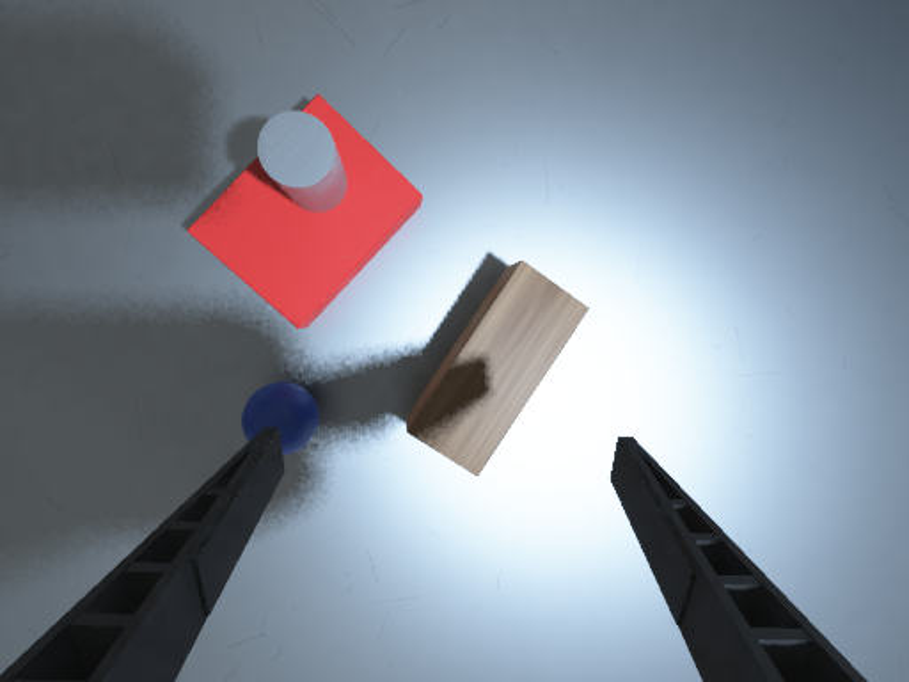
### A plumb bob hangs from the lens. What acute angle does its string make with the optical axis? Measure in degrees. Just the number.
8

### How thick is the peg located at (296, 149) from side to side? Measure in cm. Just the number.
2.0

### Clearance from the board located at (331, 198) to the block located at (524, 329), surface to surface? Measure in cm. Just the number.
4.1

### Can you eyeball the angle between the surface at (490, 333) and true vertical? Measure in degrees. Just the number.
90

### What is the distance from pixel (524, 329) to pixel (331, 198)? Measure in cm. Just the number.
7.7

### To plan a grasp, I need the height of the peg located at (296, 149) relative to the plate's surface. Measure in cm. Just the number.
3.2

